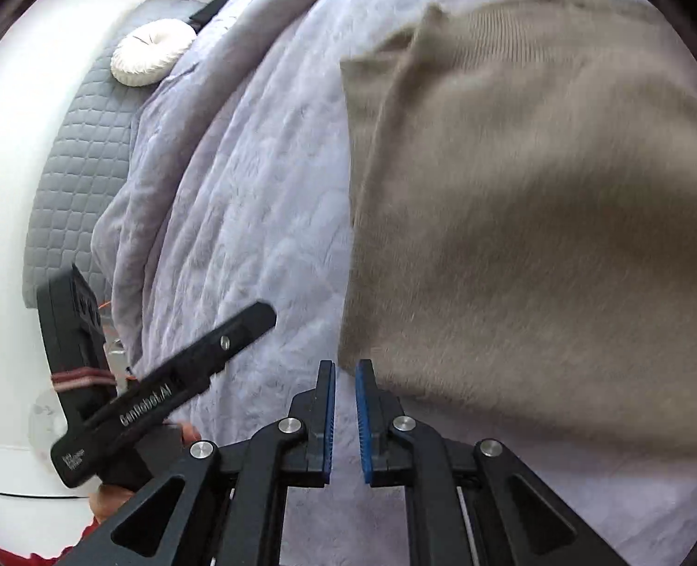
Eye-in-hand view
| distance between the surface at [119, 295] and the garment at [534, 203] (millimeters) | 653 |
| the surface at [364, 258] vs the garment at [534, 203] closest | garment at [534, 203] |
| the surface at [442, 78]-to-surface at [119, 295] depth gap (millimeters) | 318 |
| the surface at [313, 431] distance from viewpoint (millimeters) | 75 |
